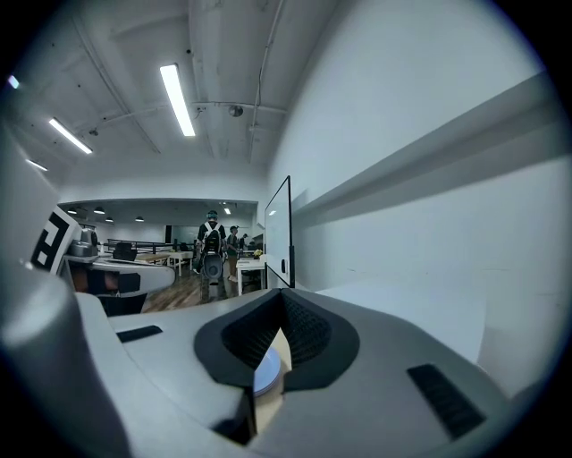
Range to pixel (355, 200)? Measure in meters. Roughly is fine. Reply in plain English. The distance from the camera to pixel (355, 200) is 0.78 m.
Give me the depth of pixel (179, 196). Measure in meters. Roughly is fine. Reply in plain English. From the lens, pixel (179, 196) is about 2.60 m away.
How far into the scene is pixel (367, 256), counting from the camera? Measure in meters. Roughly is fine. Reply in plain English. The camera sees pixel (367, 256) at a depth of 0.68 m.
